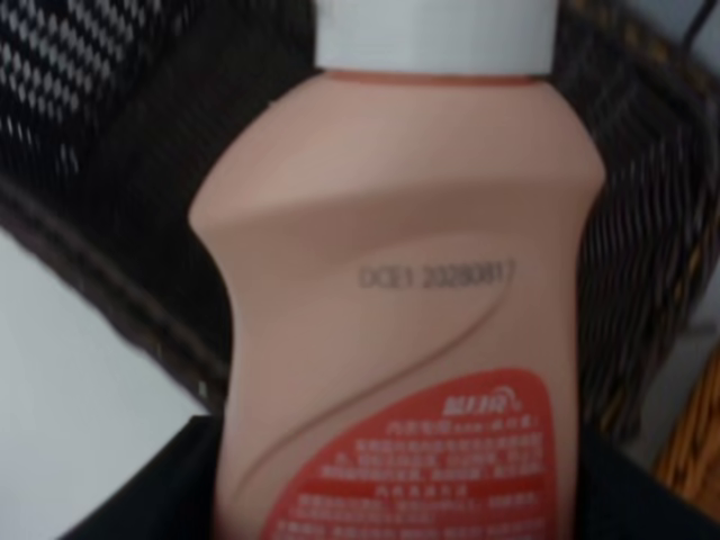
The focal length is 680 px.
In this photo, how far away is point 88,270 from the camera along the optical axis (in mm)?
238

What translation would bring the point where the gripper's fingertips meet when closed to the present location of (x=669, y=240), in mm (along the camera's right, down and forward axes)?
(104, -43, 118)

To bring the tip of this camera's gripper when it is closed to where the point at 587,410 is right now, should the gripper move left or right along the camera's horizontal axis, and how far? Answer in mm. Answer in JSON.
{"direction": "right", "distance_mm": 70}

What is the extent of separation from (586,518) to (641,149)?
23.9cm

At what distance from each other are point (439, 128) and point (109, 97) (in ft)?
0.96

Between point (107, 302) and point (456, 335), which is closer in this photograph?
point (456, 335)

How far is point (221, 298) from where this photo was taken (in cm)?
31.7

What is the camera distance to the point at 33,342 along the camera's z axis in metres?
0.33

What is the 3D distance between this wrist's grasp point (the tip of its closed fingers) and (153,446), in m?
0.23

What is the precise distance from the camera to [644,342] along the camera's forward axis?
0.733 ft

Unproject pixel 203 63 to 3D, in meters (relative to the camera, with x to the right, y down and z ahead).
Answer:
(-0.079, -0.107, 0.347)

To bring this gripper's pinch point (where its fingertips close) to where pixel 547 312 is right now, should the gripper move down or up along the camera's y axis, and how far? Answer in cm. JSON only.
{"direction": "up", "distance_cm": 2.6}

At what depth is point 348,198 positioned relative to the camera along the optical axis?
0.08 meters

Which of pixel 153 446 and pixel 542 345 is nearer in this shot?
pixel 542 345

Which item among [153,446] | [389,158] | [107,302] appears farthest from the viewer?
[153,446]

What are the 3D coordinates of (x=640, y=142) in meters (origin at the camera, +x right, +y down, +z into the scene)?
(0.123, -0.058, 0.299)

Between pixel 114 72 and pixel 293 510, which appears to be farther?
pixel 114 72

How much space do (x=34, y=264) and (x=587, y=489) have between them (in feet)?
1.03

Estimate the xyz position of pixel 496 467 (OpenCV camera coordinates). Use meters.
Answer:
(0.017, 0.024, 0.083)

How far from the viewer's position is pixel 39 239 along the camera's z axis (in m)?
0.24

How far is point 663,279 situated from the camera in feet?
0.76

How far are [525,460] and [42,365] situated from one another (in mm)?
300

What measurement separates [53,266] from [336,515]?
191mm

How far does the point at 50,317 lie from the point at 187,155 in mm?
104

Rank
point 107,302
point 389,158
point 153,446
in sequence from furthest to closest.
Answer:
1. point 153,446
2. point 107,302
3. point 389,158

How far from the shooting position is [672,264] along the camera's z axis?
0.760ft

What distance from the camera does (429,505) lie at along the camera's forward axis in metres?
0.08
